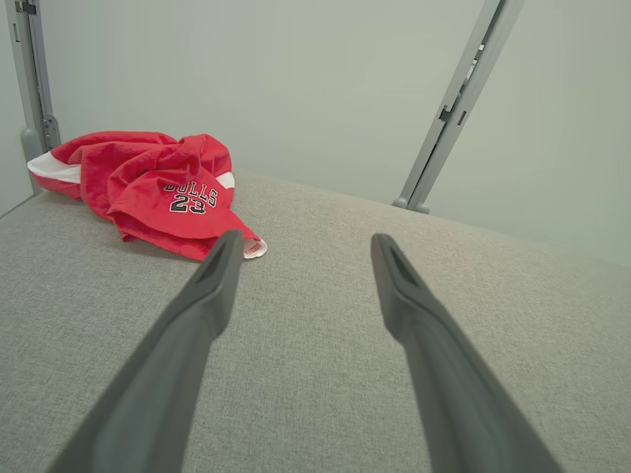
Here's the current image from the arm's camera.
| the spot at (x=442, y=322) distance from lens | 7.4 cm |
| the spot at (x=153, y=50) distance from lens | 70.8 cm |
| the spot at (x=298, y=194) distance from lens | 48.9 cm |
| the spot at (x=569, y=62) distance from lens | 71.7 cm |
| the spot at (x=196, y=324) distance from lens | 7.1 cm |
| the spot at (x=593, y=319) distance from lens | 40.5 cm |
